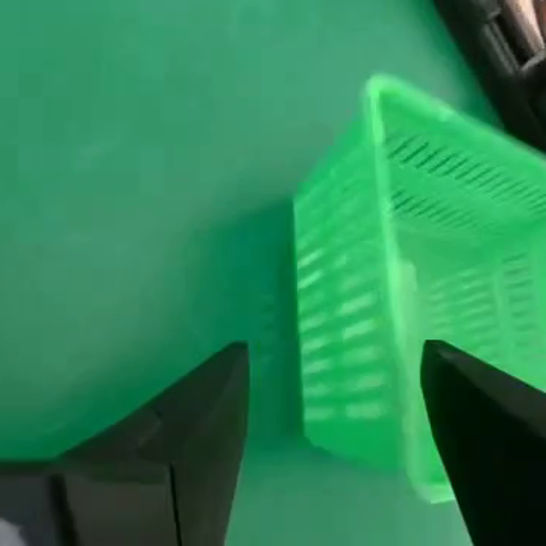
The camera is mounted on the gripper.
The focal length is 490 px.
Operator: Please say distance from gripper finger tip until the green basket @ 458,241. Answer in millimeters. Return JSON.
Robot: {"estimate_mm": 141}
